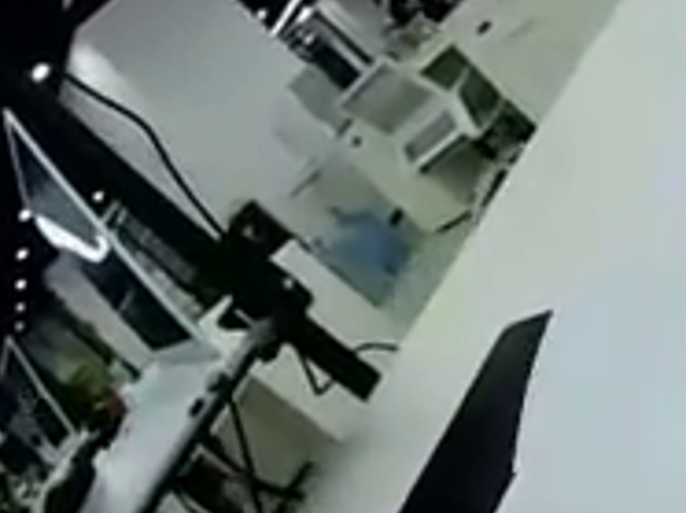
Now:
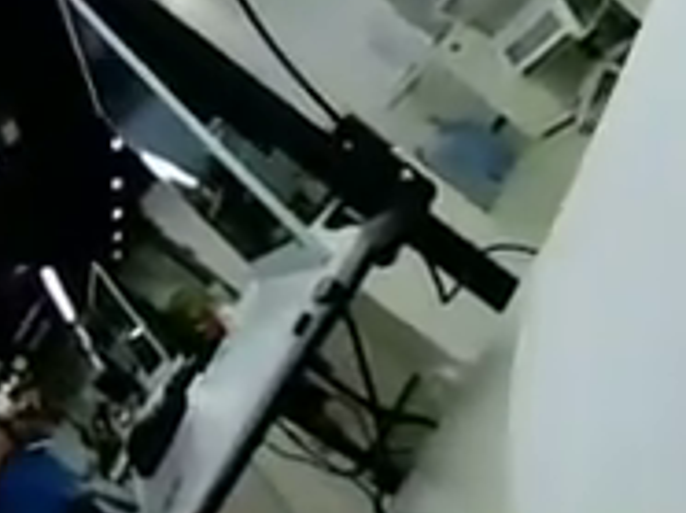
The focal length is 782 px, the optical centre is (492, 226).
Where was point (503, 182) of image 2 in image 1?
[397, 275]
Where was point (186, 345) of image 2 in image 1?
[89, 420]
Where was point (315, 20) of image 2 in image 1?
[221, 109]
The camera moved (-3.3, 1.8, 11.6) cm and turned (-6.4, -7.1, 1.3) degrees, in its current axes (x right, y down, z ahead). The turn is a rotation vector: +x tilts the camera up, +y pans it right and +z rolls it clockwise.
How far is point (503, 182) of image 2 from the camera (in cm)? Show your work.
In image 1: (397, 275)
Lens distortion: small
With the camera's turn undone = (397, 275) rotated by (6.4, 7.1, -1.3) degrees = (495, 188)
Shift in x = 495 - 503 = -8 px, too small to triangulate
Depth ≈ 394.1 cm
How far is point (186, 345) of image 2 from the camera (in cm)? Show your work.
In image 1: (89, 420)
Lens distortion: too large to triangulate
Depth ≈ 131.0 cm
